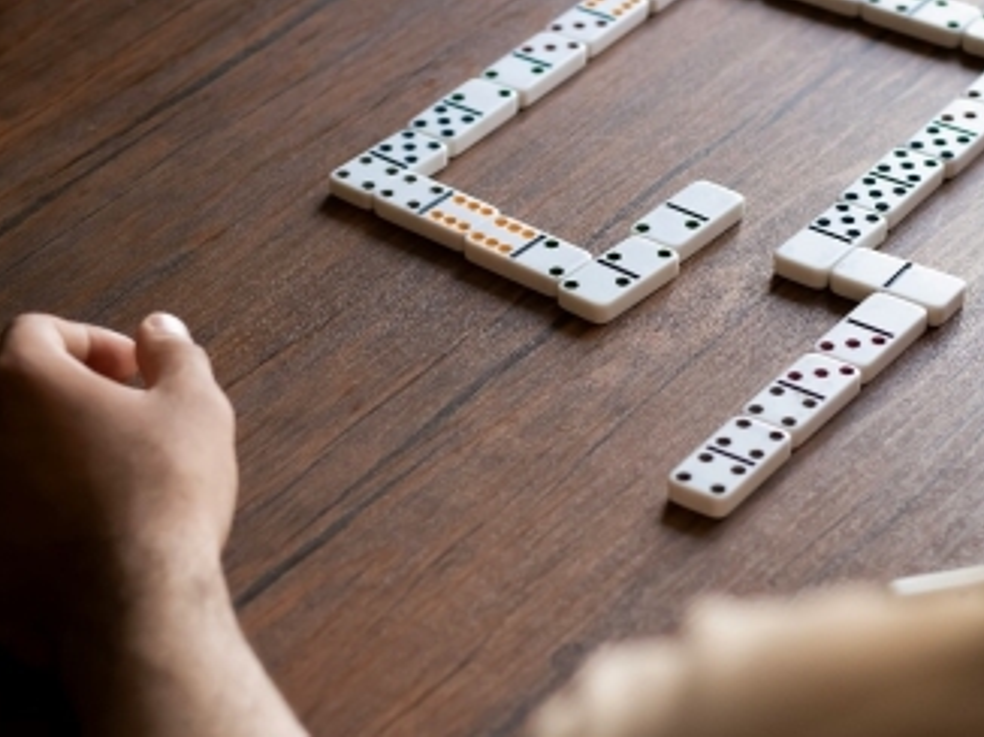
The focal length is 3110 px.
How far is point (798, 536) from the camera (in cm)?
90.0
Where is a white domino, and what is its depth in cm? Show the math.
Pixel: (897, 282)
Endpoints: (834, 267), (964, 300)
Span in pixels = sqrt((964 - 834)^2 + (300 - 267)^2) = 134 px
Real span ≈ 4.3 cm
Depth = focal length * real span / span in pixels = 3110 * 4.3 / 134 = 99.8 cm
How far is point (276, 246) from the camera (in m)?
1.029
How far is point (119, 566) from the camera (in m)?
0.851
